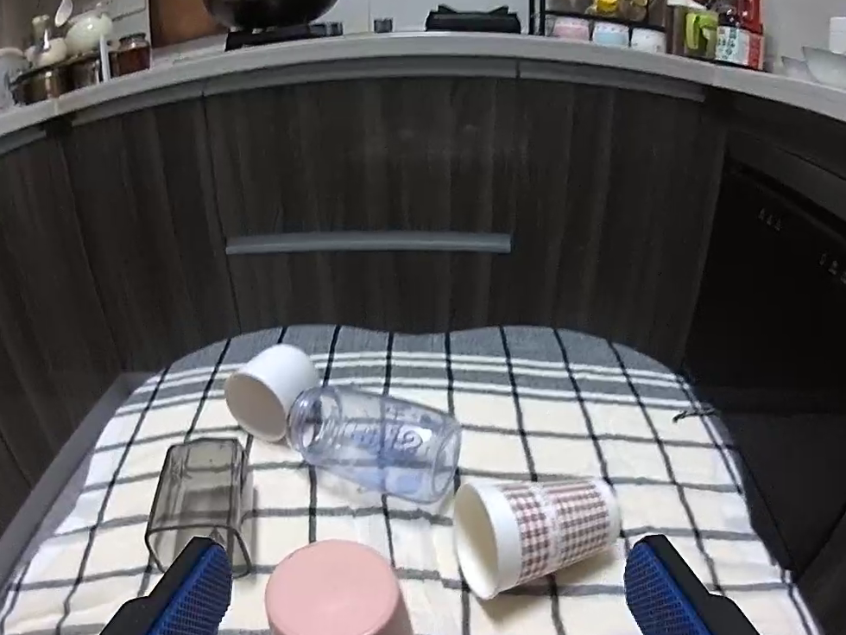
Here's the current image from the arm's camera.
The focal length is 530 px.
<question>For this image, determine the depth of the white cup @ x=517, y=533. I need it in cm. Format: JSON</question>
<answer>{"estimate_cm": 29.3}</answer>
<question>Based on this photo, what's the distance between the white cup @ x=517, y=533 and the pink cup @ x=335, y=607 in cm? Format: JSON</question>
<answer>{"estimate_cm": 12.6}</answer>
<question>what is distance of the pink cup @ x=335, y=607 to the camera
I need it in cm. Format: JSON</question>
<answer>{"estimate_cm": 20.4}</answer>
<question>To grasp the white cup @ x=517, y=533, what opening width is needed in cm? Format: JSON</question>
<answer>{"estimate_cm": 5.7}</answer>
